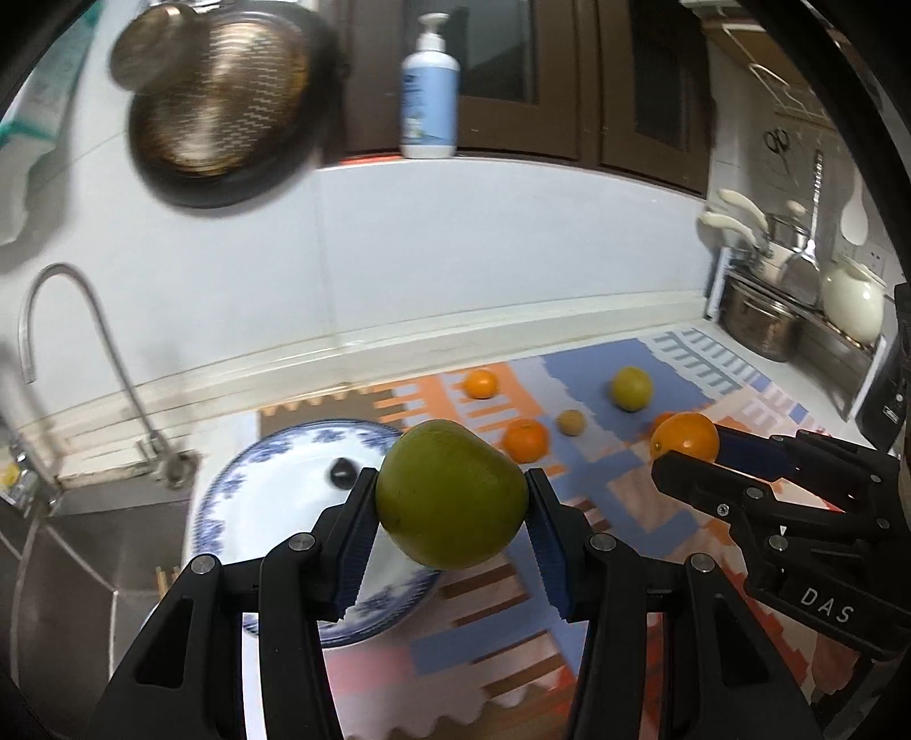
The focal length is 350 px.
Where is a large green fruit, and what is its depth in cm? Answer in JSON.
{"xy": [450, 497], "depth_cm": 9.5}
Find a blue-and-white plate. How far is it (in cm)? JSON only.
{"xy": [273, 492], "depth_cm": 26.5}
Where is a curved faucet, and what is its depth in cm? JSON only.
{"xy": [172, 468], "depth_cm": 27.5}
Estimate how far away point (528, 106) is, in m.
0.352
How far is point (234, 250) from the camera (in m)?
0.284
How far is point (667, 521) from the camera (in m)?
0.235
